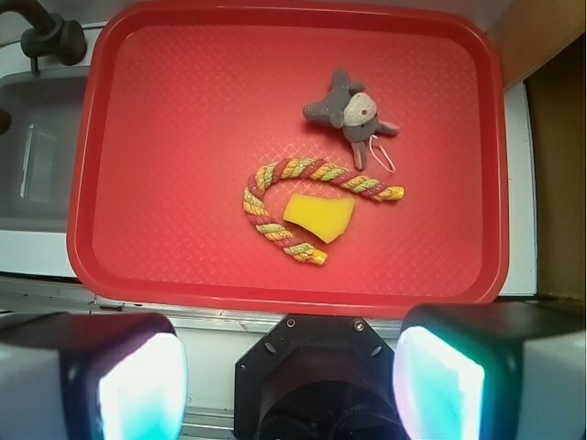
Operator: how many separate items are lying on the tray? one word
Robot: Three
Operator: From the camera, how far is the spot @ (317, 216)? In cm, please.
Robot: Roughly 28.2 cm from the viewpoint.
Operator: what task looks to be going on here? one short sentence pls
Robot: The gripper seems to be picking or placing small items on a tray.
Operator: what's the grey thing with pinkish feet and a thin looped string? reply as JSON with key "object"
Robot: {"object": "plush toy animal"}
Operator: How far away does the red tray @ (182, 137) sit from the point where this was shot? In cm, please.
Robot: I'd estimate 30.0 cm.
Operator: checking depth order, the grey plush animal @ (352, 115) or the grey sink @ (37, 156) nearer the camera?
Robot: The grey plush animal, I think.
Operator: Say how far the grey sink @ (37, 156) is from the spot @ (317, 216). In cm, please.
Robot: Best guess: 31.3 cm.
